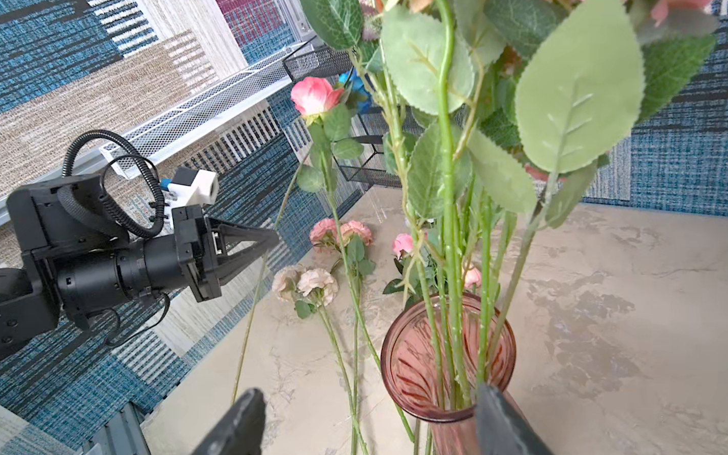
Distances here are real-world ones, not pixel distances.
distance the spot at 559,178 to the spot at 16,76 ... 752 mm
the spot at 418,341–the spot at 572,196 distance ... 159 mm
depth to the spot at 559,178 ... 163 mm
